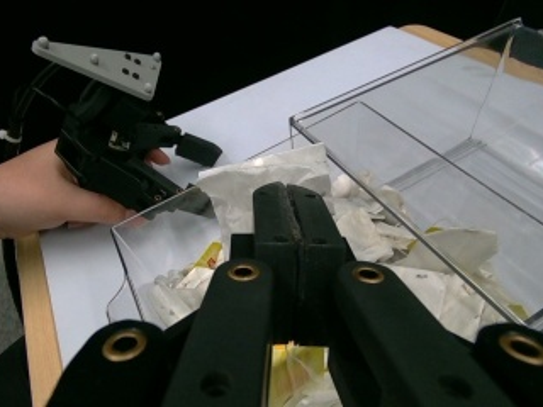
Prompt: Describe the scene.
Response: A black gripper with closed jaws is in front of clear plastic containers on a white surface, with crumpled white and yellow packaging inside. On the left, a hand holds another black gripper device with a grey plate on top. The background is mostly dark.

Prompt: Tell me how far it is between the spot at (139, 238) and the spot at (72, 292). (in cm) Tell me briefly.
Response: A string stretched from the spot at (139, 238) to the spot at (72, 292) would measure 12.0 centimetres.

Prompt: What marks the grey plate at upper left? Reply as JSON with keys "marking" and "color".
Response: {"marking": "small holes", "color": "black"}

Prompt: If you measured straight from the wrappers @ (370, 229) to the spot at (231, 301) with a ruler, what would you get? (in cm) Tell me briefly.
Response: The 3D distance between the wrappers @ (370, 229) and the spot at (231, 301) comes to 15.4 centimetres.

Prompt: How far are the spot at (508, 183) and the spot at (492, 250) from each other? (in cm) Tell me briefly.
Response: Measured point to point, the spot at (508, 183) and the spot at (492, 250) are 16.7 centimetres apart.

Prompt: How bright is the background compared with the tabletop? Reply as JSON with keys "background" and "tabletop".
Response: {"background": "dark", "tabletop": "bright"}

